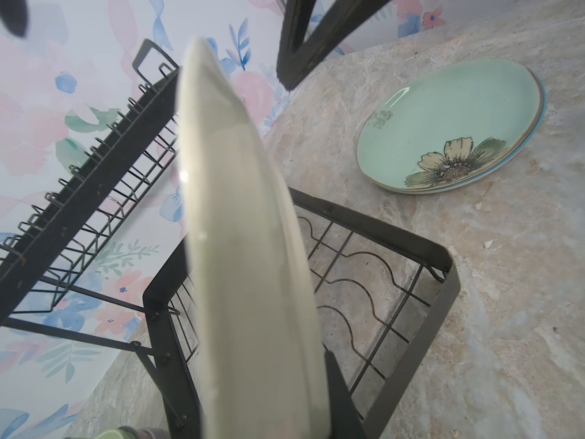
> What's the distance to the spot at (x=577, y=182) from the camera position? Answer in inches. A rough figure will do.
8
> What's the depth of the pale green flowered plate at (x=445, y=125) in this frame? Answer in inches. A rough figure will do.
12
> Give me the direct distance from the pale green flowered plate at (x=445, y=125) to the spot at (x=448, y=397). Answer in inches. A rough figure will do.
11
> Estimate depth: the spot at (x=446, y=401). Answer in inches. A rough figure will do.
8
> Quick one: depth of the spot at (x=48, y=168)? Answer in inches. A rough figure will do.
17
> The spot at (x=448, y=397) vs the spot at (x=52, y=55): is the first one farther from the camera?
no
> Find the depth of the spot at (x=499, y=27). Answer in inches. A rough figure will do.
14
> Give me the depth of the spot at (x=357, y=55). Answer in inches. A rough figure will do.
23
